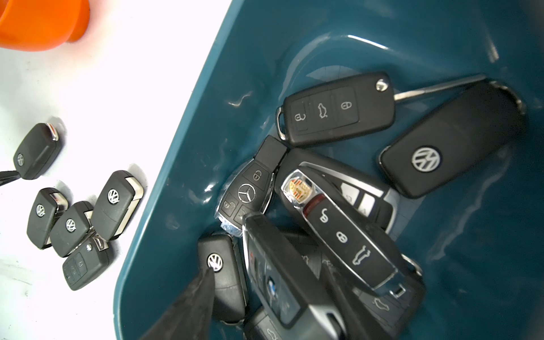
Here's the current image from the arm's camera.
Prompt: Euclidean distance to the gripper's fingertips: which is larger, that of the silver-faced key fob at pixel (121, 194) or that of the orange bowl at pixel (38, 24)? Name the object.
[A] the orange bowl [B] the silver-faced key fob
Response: A

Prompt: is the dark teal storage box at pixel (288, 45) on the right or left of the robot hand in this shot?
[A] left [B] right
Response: B

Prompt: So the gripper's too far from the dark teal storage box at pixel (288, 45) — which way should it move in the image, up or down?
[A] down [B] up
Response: B

